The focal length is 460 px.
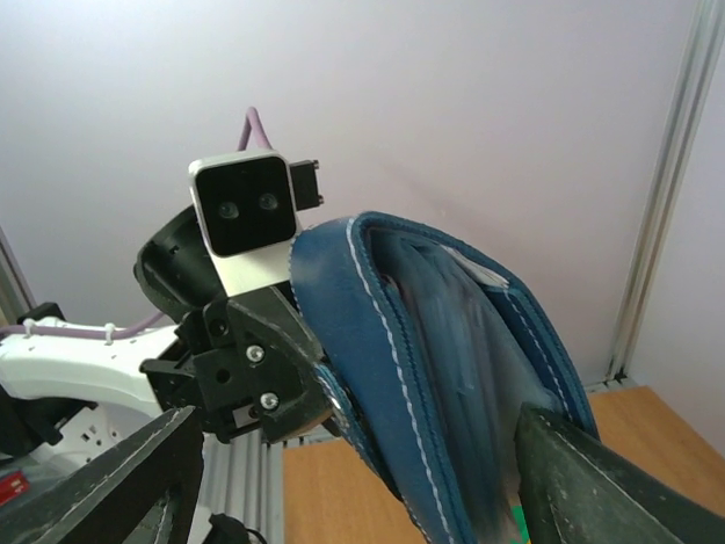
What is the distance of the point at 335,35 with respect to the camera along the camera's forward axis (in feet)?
1.881

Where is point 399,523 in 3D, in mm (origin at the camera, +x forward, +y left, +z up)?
(664, -54, -368)

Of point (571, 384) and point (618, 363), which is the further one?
point (618, 363)

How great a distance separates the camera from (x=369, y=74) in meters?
0.602

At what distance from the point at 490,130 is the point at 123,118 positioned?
0.501 m

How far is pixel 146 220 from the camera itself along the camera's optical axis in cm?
64.3

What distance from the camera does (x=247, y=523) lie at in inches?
26.53

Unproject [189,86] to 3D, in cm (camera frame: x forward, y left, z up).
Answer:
(57.2, 21.9, 23.6)

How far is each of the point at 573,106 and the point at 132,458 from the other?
2.448 ft

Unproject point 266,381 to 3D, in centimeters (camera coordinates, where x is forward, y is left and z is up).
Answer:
(19.7, 4.2, -4.7)

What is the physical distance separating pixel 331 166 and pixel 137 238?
0.299 meters

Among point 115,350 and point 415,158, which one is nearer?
point 115,350

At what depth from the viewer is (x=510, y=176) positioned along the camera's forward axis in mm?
705

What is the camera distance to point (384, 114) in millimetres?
629

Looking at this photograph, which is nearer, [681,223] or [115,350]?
[115,350]

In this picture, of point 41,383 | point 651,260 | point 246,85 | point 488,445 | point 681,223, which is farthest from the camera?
point 651,260

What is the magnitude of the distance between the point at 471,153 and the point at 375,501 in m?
0.546

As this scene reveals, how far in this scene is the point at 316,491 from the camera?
718 mm

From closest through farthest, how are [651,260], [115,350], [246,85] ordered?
[115,350] → [246,85] → [651,260]

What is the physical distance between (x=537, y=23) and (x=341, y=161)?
32.1 centimetres

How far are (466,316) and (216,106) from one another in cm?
58.8

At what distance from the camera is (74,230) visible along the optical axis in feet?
2.069

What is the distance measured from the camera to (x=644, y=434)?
0.776 m
